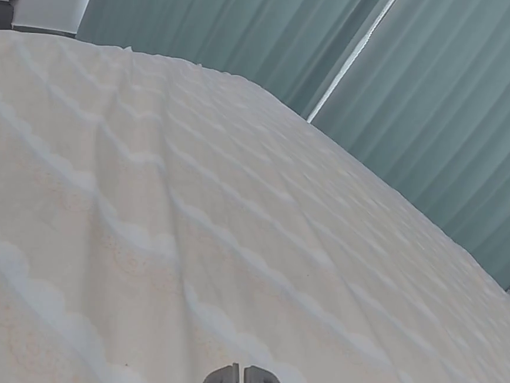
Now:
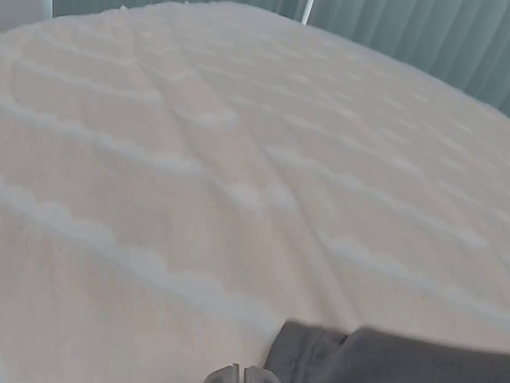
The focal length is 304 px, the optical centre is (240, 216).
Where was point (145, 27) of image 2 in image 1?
[137, 79]
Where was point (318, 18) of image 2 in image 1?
[323, 120]
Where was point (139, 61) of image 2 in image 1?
[102, 120]
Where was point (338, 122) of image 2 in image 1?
[306, 269]
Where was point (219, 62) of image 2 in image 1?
[197, 148]
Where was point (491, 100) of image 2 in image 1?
[468, 240]
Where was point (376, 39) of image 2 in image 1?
[374, 155]
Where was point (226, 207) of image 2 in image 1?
out of view
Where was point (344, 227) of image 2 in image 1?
out of view
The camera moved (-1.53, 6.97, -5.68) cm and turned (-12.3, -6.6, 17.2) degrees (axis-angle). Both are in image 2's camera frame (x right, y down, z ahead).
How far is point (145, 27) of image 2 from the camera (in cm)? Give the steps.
In image 1: (137, 79)
Lens distortion: too large to triangulate
Depth ≈ 43.9 cm
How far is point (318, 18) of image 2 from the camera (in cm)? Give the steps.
In image 1: (323, 120)
Lens distortion: too large to triangulate
Depth ≈ 123.5 cm
